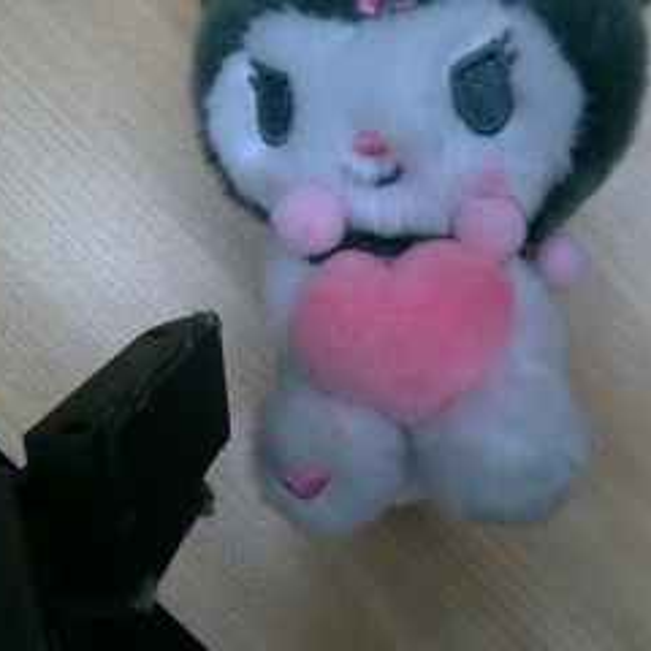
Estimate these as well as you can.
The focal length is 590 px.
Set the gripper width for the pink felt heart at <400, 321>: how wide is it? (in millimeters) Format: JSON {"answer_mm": 28}
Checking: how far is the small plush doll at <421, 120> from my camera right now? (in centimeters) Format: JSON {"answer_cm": 8.6}
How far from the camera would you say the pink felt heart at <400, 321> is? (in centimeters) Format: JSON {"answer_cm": 8.2}
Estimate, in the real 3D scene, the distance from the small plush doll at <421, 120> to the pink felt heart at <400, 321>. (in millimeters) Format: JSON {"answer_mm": 30}
